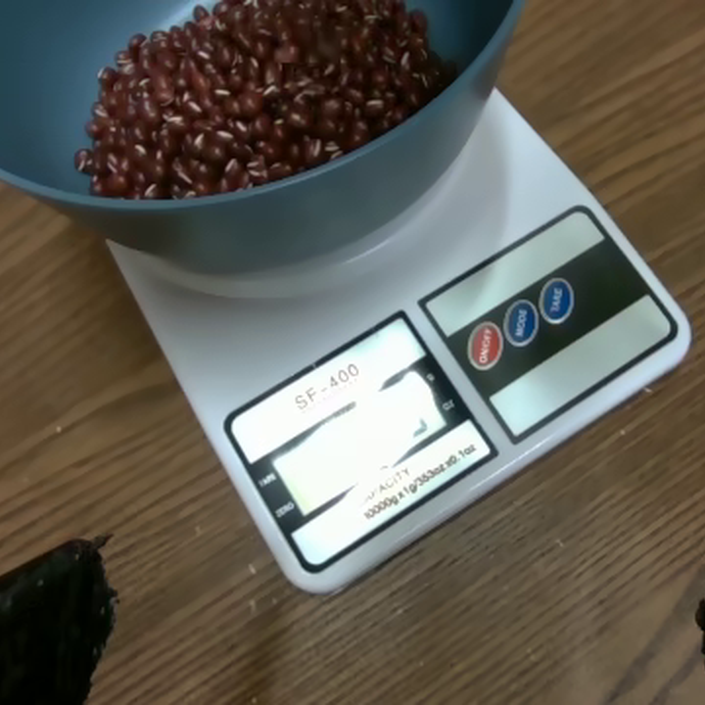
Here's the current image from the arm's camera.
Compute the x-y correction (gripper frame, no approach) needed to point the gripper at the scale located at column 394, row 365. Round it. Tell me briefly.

Move 1 centimetre to the left and 2 centimetres down.

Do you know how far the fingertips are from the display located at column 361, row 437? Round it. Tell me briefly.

Approximately 10 centimetres.

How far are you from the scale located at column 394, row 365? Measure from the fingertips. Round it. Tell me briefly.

Close to 11 centimetres.

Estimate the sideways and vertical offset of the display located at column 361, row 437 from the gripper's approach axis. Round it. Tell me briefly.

Move 2 centimetres to the left and 4 centimetres down.

